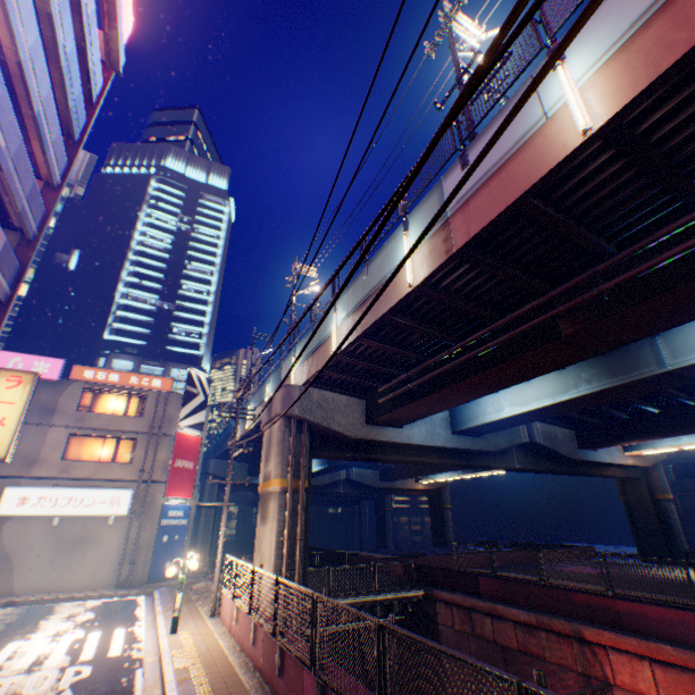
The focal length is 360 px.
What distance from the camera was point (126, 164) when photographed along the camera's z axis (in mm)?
62734

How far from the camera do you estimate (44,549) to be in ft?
65.3

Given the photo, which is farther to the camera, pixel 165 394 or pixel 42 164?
pixel 165 394

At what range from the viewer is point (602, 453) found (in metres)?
25.8

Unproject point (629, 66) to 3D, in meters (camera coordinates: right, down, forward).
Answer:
(4.42, -4.40, 5.70)

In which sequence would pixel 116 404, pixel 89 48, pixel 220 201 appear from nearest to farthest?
pixel 89 48 → pixel 116 404 → pixel 220 201

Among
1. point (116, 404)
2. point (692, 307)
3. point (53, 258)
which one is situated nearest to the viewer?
point (692, 307)

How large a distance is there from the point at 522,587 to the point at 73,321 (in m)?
58.2

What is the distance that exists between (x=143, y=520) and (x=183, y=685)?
53.7 ft

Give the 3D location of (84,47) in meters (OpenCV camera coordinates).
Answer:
(-12.47, -14.26, 17.58)

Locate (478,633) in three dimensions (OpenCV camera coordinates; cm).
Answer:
(572, 1243, 1560)

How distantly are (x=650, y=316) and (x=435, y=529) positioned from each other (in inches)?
1891

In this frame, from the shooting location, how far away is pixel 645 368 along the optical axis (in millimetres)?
12363

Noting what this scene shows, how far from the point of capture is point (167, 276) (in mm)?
58292

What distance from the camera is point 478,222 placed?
8186 millimetres

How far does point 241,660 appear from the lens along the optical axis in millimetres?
9736

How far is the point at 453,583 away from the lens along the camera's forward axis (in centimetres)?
1761

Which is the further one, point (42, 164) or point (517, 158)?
point (42, 164)

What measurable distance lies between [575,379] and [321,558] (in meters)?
26.0

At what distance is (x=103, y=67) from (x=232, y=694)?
97.9 ft

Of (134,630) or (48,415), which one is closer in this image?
(134,630)

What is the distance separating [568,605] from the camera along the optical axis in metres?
12.8

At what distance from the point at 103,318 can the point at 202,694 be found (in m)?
55.0
